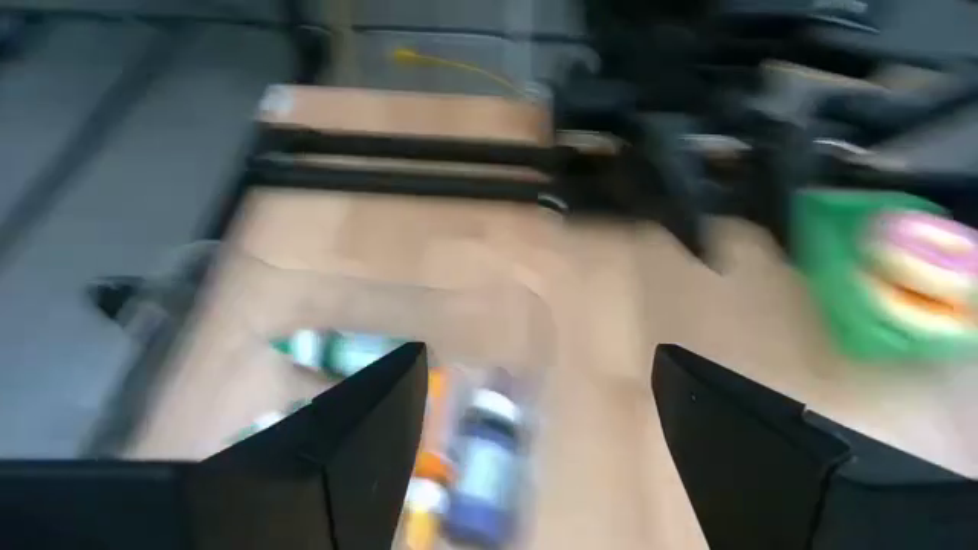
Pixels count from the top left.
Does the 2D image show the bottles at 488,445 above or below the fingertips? below
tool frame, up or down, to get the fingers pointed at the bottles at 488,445 down
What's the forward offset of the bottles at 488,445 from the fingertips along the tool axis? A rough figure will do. 7 in
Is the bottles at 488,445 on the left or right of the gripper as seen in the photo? left
